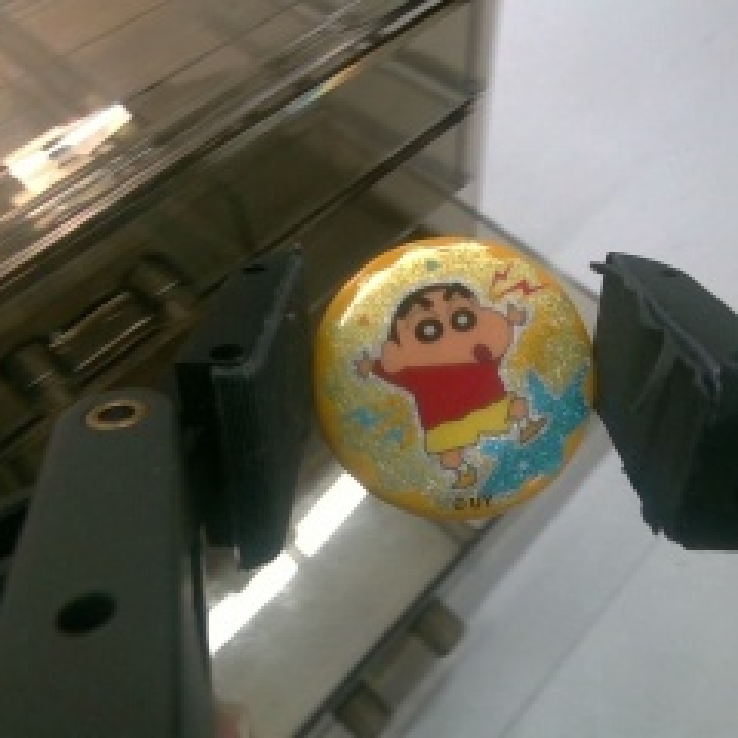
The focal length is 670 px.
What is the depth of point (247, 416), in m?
0.077
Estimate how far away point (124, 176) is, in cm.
11.2
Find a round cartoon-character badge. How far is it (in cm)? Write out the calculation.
Position in the image: (450, 349)
Edges: (453, 238), (453, 518)
Size in the image = 518 − 238 = 280 px
Real size ≈ 4.1 cm
Distance from the camera = focal length × real size / size in the image = 670 × 4.1 / 280 = 9.8 cm
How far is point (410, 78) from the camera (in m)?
0.149
